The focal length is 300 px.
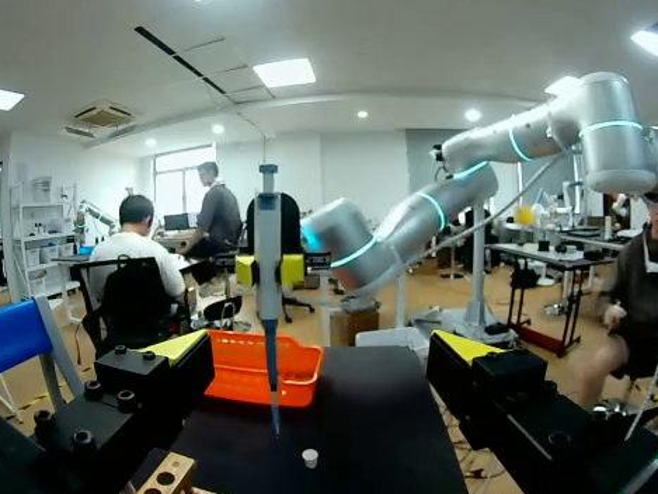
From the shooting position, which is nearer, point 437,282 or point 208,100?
point 208,100

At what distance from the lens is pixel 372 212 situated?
5263 mm

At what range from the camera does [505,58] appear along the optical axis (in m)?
2.28

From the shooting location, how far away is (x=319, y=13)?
1.78 metres

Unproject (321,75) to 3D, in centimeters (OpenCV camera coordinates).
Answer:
(-6.6, -194.2, 297.7)

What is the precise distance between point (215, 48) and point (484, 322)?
11.070ft

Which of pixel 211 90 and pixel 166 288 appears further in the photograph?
pixel 211 90

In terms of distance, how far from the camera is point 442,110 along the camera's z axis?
3.97m

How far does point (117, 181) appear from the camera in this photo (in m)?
4.72

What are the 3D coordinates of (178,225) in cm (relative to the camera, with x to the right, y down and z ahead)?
(-304.9, -40.7, 551.5)

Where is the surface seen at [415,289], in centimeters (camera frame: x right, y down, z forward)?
(115.1, 57.6, 381.3)

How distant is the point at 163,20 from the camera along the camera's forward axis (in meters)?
1.48

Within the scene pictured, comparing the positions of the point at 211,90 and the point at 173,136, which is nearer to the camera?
the point at 211,90

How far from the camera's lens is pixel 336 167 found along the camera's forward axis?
17.020ft

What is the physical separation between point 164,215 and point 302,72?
4.36m

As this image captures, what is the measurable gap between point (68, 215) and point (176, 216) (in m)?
2.35

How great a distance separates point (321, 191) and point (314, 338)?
3255mm

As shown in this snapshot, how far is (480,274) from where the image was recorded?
2.22 m

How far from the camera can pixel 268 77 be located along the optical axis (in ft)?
9.25

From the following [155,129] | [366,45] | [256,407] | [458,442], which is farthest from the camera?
[155,129]

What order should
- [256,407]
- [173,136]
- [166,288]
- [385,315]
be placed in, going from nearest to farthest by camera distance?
[256,407], [166,288], [385,315], [173,136]

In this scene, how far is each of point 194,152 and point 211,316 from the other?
484.7 centimetres

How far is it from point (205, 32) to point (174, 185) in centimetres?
431.4
